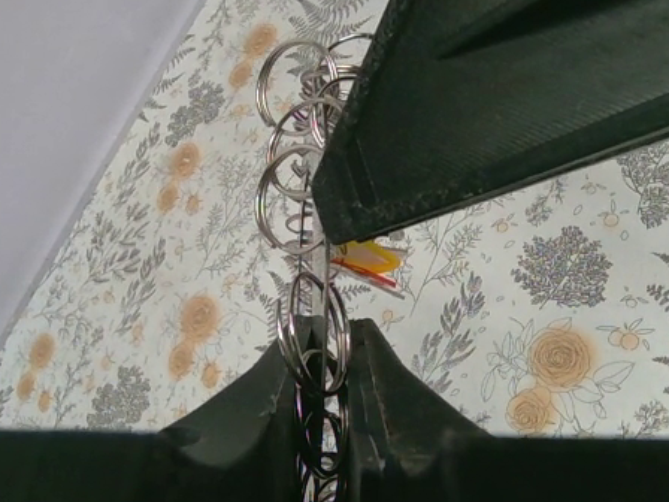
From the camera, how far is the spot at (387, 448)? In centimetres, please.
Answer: 6.7 centimetres
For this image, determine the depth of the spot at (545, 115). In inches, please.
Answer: 3.2 inches
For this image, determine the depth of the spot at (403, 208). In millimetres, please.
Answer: 95 millimetres
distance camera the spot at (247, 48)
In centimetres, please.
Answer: 60.6 centimetres
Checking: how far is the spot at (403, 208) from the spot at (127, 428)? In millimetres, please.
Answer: 515 millimetres
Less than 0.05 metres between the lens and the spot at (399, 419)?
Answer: nope
